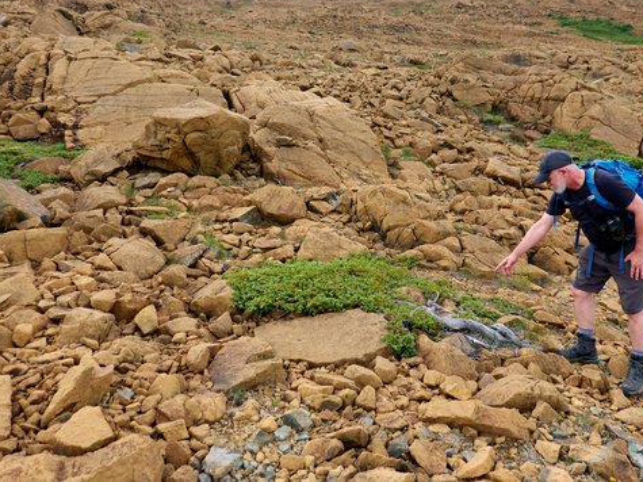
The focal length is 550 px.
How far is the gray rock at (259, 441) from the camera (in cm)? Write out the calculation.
Endpoints: (246, 450), (271, 432)
True size ≈ 18.3 cm
Size in pixels = sqrt((271 - 246)^2 + (450 - 432)^2) = 31 px
Depth = focal length * true size / size in pixels = 550 * 18.3 / 31 = 324.7 cm
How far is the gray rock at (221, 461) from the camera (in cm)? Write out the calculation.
Endpoints: (202, 462), (239, 462)
True size ≈ 20.9 cm
Size in pixels = 239 - 202 = 37 px
Depth = focal length * true size / size in pixels = 550 * 20.9 / 37 = 310.7 cm
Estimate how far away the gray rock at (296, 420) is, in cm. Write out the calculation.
Endpoints: (281, 420), (312, 420)
True size ≈ 19.4 cm
Size in pixels = 312 - 281 = 31 px
Depth = focal length * true size / size in pixels = 550 * 19.4 / 31 = 344.2 cm
